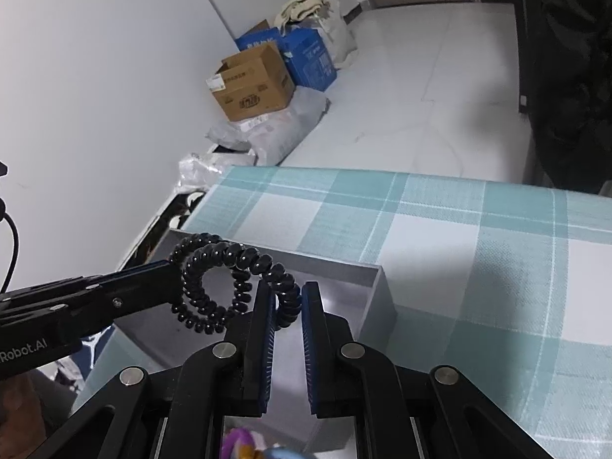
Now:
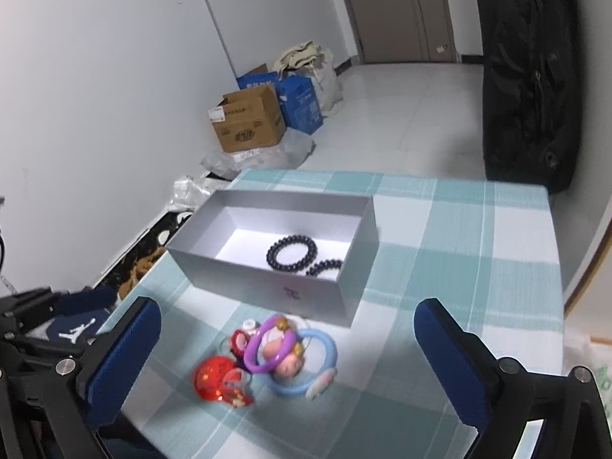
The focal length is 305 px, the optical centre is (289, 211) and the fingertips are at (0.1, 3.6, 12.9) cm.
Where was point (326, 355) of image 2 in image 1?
out of view
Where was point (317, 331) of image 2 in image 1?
[296, 455]
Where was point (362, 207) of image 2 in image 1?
[371, 277]
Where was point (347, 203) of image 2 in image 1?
[351, 272]
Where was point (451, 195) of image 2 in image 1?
[506, 215]
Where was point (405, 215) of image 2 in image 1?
[440, 254]
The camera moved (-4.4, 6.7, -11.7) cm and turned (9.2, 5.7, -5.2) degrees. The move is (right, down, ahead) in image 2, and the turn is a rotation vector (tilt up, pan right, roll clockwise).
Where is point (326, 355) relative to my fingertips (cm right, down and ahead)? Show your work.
In image 1: out of view, so can't triangulate
Depth by eye ~ 20.9 cm
Right of the camera ~ 2.8 cm
Down from the camera ~ 10.8 cm
Offset = (right, down, depth) - fingertips = (2.8, 10.8, 20.9) - (0.1, 3.6, 12.9) = (2.7, 7.2, 8.0) cm
If I closed now, would that point be between the fingertips? no
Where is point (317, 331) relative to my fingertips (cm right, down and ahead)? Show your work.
In image 1: (296, 455)
Lens distortion: too large to triangulate
Depth by eye ~ 22.6 cm
Right of the camera ~ 2.2 cm
Down from the camera ~ 9.5 cm
Offset = (right, down, depth) - fingertips = (2.2, 9.5, 22.6) - (0.1, 3.6, 12.9) = (2.1, 5.9, 9.7) cm
If I closed now, would that point be between the fingertips? no
